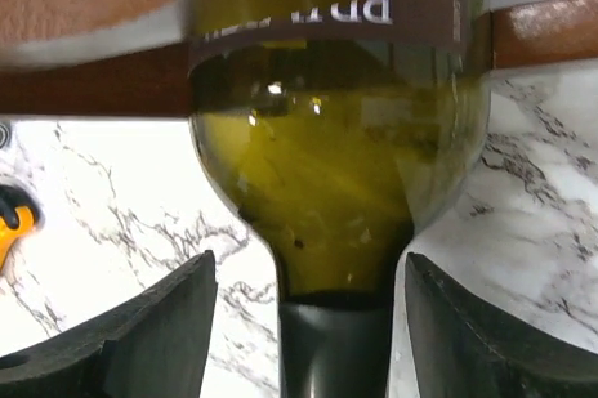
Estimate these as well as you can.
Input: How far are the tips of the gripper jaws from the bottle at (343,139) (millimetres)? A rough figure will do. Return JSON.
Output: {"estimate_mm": 54}
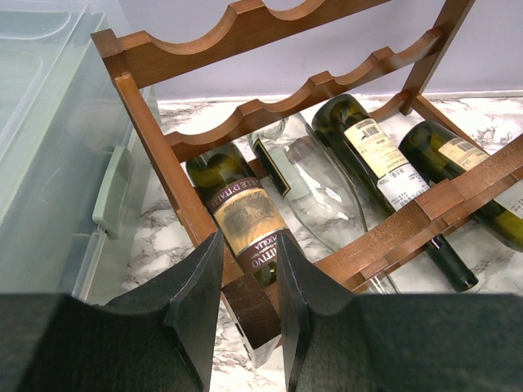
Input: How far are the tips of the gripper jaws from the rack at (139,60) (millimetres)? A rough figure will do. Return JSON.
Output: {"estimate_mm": 168}
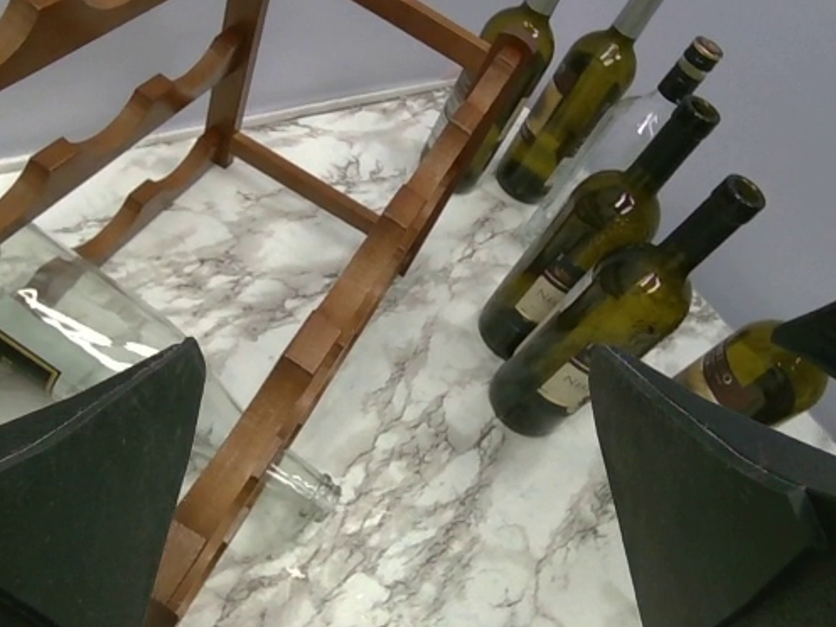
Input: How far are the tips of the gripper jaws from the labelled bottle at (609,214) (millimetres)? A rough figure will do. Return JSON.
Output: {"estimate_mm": 387}
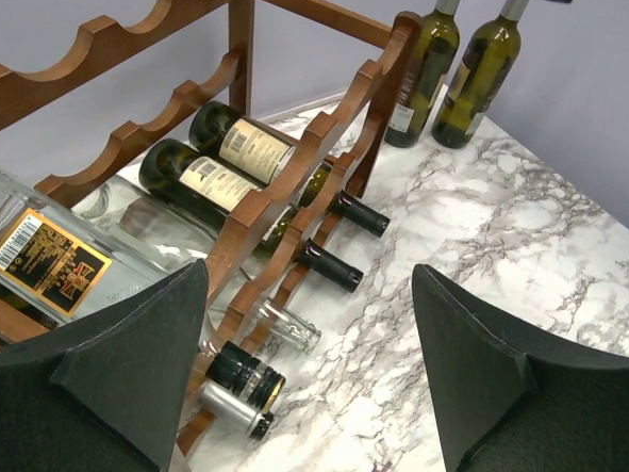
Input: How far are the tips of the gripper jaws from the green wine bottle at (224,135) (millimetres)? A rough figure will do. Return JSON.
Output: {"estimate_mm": 444}
